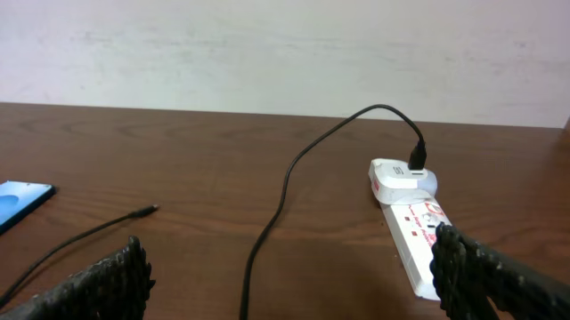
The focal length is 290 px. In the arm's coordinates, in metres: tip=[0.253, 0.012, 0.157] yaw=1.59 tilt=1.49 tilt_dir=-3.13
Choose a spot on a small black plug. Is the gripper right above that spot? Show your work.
Small black plug: pixel (419, 156)
Where the gripper would land: below the picture
Gap right in the picture ≈ 0.159 m
Gap up in the picture ≈ 0.228 m
Picture right, in the arm's axes = (cos(yaw), sin(yaw)) = (cos(1.59), sin(1.59)) = (-0.019, 1.000)
Picture up, in the arm's axes = (-sin(yaw), cos(yaw)) = (-1.000, -0.019)
Move = gap right * picture right + gap up * picture up = 0.159 * (-0.019, 1.000) + 0.228 * (-1.000, -0.019) = (-0.231, 0.155) m
Goal = tip + move = (0.253, 0.012) + (-0.231, 0.155) = (0.022, 0.167) m
Distance to move = sqrt((-0.231)^2 + 0.155^2) = 0.278 m
Lined up (within 0.02 m)? 0.278 >= 0.02, so no
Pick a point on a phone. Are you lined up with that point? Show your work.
Phone: pixel (24, 196)
Where the gripper would land: below the picture
Gap right in the picture ≈ -0.319 m
Gap up in the picture ≈ 0.223 m
Picture right, in the arm's axes = (cos(yaw), sin(yaw)) = (cos(1.59), sin(1.59)) = (-0.019, 1.000)
Picture up, in the arm's axes = (-sin(yaw), cos(yaw)) = (-1.000, -0.019)
Move = gap right * picture right + gap up * picture up = -0.319 * (-0.019, 1.000) + 0.223 * (-1.000, -0.019) = (-0.217, -0.323) m
Goal = tip + move = (0.253, 0.012) + (-0.217, -0.323) = (0.036, -0.311) m
Distance to move = sqrt((-0.217)^2 + (-0.323)^2) = 0.389 m
Lined up (within 0.02 m)? 0.389 >= 0.02, so no
